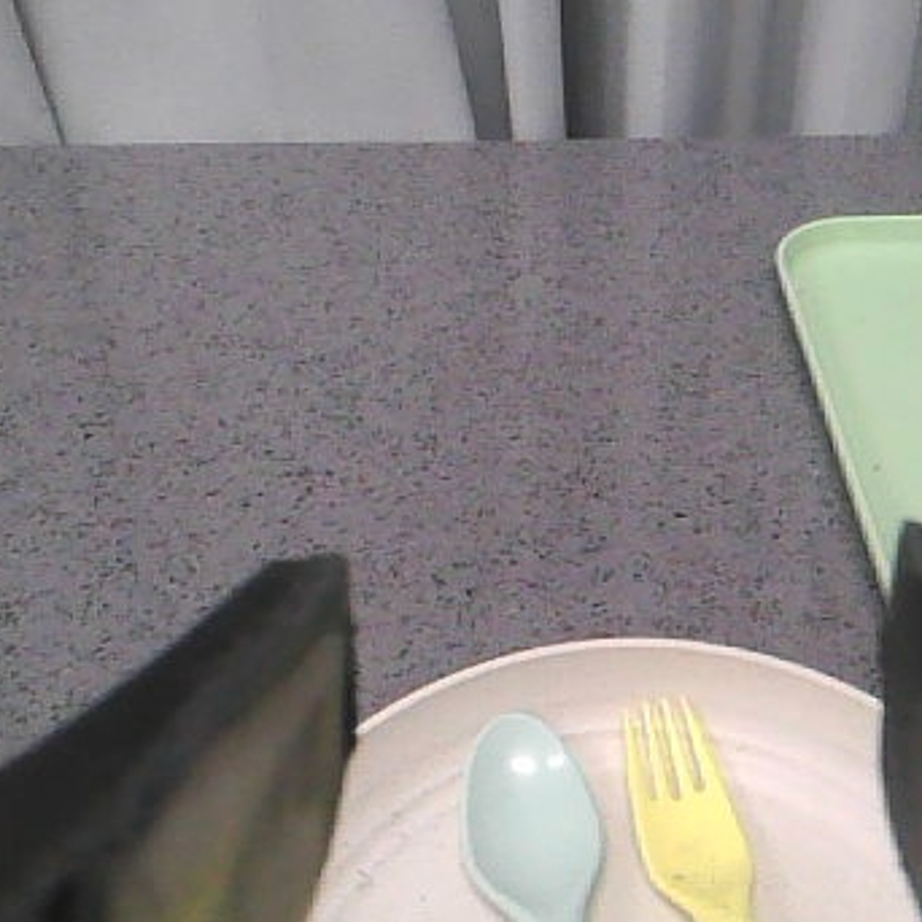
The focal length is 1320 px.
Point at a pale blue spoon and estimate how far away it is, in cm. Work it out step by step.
Pixel: (540, 834)
Edges: (471, 878), (600, 871)
Span in pixels = sqrt((600 - 471)^2 + (878 - 871)^2) = 129 px
True span: about 3.1 cm
Distance from the camera = focal length * true span / span in pixels = 1320 * 3.1 / 129 = 31.7 cm
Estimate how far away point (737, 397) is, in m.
0.474
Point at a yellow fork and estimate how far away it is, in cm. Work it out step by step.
Pixel: (694, 853)
Edges: (653, 886), (752, 858)
Span in pixels = sqrt((752 - 653)^2 + (886 - 858)^2) = 103 px
True span: about 2.4 cm
Distance from the camera = focal length * true span / span in pixels = 1320 * 2.4 / 103 = 30.8 cm
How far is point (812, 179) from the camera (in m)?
0.611
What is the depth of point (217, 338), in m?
0.499
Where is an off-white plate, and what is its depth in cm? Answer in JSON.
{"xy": [823, 888], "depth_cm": 31.8}
